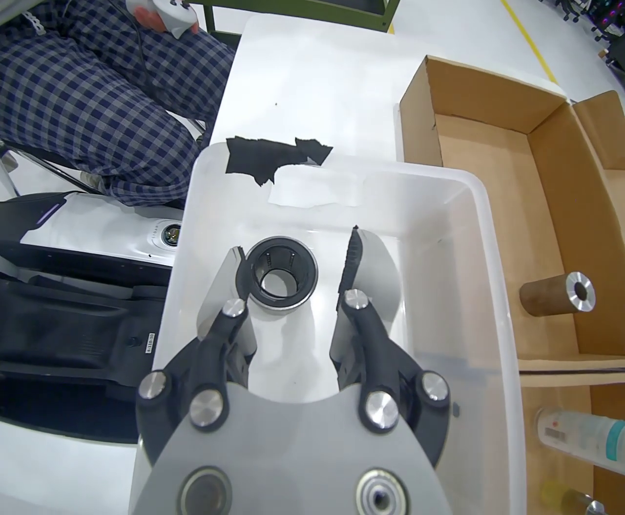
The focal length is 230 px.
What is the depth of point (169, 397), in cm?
6.6
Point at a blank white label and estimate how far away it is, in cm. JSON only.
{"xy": [312, 190], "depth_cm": 18.4}
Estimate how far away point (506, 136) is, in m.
0.310
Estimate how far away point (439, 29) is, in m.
1.525
